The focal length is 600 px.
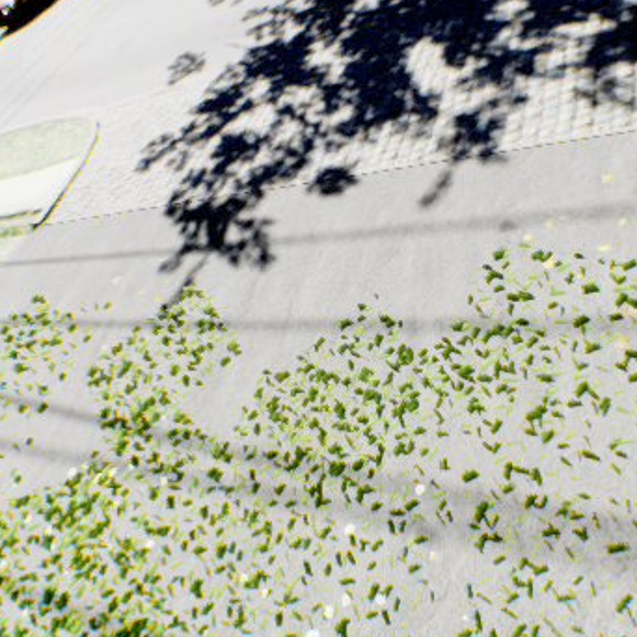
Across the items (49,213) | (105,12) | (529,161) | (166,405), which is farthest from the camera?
(105,12)

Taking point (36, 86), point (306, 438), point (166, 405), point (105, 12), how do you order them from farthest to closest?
point (105, 12) > point (36, 86) > point (166, 405) > point (306, 438)

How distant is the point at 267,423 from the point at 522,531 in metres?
2.27

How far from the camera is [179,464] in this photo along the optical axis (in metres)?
5.37

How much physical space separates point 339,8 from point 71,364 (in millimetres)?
7320

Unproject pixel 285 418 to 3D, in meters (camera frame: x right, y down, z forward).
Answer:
(-0.24, 0.80, 5.06)

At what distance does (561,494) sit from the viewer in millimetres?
3614

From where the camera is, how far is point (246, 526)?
466 centimetres

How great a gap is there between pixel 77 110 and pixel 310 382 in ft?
36.7

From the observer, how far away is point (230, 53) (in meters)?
11.2

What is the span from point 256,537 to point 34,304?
18.5ft

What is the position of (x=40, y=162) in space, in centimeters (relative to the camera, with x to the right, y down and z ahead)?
(-543, -313, 1218)

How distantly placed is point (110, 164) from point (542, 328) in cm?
849

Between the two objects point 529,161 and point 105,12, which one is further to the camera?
point 105,12

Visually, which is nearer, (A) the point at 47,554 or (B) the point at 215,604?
(B) the point at 215,604

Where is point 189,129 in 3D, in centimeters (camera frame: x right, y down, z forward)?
(-206, -311, 974)

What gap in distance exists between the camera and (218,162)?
28.1 feet

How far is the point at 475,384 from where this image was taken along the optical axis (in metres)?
4.36

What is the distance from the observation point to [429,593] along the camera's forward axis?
3.70m

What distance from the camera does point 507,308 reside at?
15.1 feet

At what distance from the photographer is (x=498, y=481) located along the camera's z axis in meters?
3.87

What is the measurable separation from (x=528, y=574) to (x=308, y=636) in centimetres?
142

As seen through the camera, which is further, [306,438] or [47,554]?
[47,554]
